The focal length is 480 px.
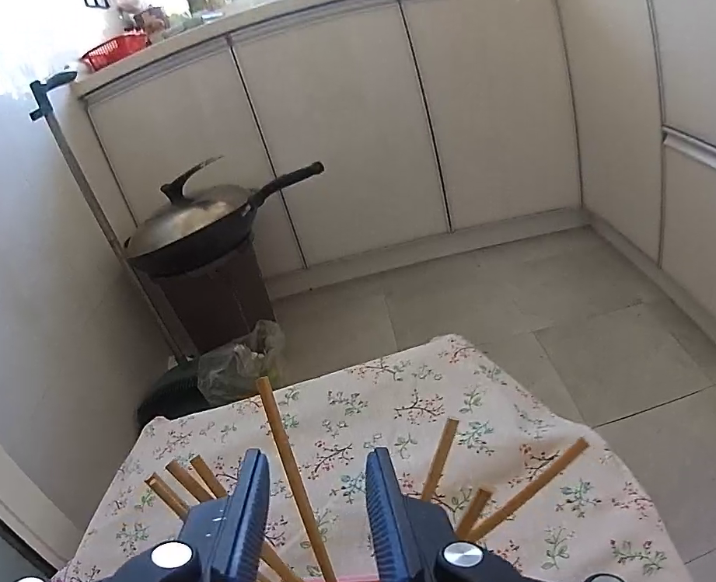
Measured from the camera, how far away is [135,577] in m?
0.07

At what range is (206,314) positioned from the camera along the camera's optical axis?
102.2 centimetres

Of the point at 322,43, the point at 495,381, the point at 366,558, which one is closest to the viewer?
the point at 366,558

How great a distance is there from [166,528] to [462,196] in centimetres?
105.7

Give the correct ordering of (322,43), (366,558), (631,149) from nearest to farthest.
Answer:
(366,558) → (631,149) → (322,43)

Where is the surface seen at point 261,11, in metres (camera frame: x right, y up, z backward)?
(-0.203, 0.648, -0.948)

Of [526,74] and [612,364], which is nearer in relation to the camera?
[612,364]

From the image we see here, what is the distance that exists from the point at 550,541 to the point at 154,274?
0.89m

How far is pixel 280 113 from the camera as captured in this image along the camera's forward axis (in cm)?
108.1

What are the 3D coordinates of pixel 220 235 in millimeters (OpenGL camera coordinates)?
(-272, 115, -927)

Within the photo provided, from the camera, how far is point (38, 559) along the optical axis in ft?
1.35

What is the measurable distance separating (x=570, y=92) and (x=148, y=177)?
3.629 feet

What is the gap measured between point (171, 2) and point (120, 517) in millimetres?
1618

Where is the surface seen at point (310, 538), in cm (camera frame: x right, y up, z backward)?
(-2.8, -15.3, -26.9)

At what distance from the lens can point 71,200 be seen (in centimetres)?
89.3

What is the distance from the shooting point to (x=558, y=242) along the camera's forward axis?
4.218 ft

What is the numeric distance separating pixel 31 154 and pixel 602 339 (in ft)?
4.01

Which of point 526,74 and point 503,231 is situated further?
point 503,231

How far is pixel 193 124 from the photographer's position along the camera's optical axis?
1067 millimetres

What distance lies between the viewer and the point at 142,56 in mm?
958

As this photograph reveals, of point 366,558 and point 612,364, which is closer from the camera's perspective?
point 366,558

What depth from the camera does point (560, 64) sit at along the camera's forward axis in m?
1.06

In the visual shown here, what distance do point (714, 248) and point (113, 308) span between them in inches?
49.01
